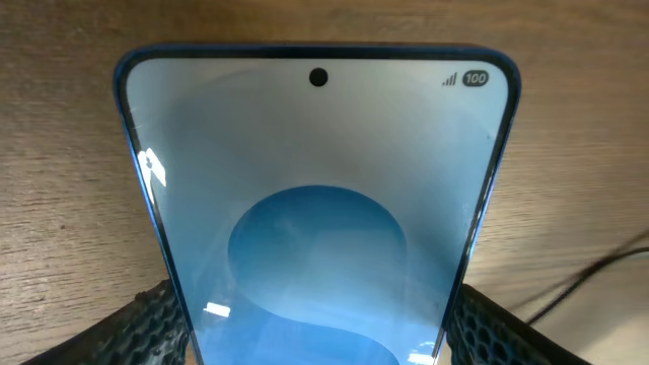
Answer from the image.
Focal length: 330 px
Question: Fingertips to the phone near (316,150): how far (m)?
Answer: Roughly 0.050 m.

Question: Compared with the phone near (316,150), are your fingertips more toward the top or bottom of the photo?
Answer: Bottom.

